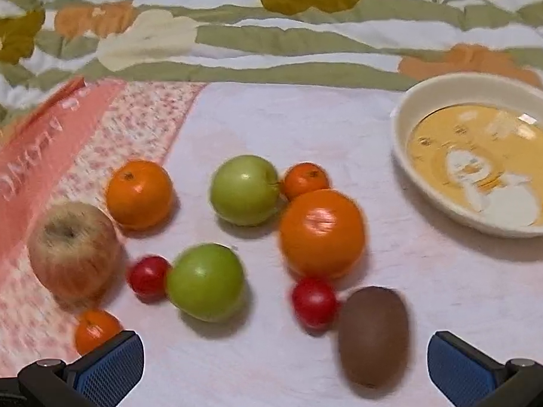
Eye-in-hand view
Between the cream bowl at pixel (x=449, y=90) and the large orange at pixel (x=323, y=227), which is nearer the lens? the large orange
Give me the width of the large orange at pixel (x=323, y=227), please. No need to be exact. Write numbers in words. six centimetres
